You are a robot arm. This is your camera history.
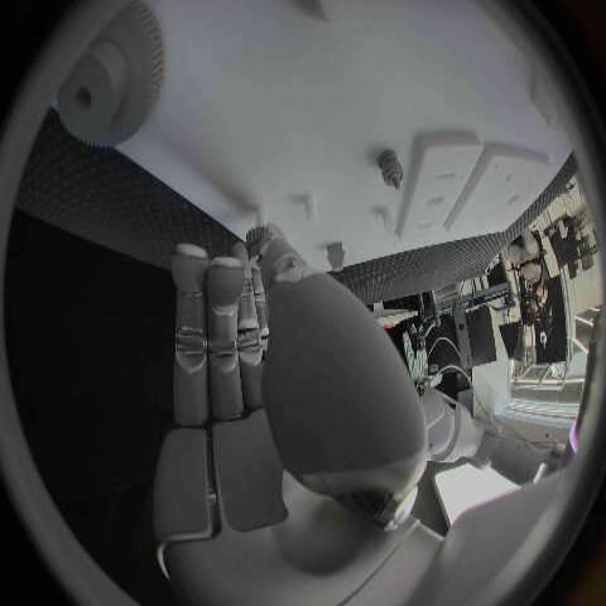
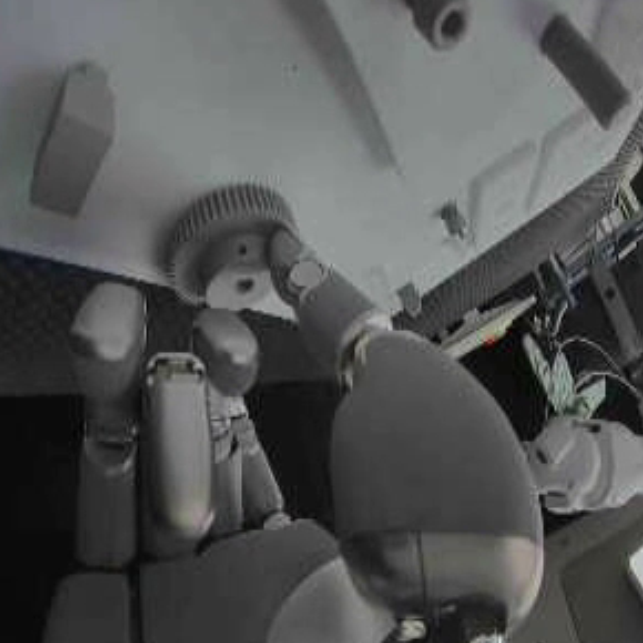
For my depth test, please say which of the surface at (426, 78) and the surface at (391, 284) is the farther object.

Probably the surface at (391, 284).

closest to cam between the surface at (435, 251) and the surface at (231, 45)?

The surface at (231, 45) is nearer.

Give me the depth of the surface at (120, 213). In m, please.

The depth is 0.09 m.

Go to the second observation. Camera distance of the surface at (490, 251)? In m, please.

About 0.34 m.

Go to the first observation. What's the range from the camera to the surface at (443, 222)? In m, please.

0.14 m, roughly.

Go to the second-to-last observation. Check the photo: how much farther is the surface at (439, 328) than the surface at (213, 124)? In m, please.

The surface at (439, 328) is farther by 0.92 m.

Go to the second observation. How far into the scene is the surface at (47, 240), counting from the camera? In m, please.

Close to 0.08 m.

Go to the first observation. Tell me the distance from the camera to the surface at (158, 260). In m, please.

Its depth is about 0.17 m.

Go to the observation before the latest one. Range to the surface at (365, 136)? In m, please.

That's 0.08 m.

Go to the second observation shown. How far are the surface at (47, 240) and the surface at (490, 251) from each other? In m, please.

Around 0.41 m, point to point.

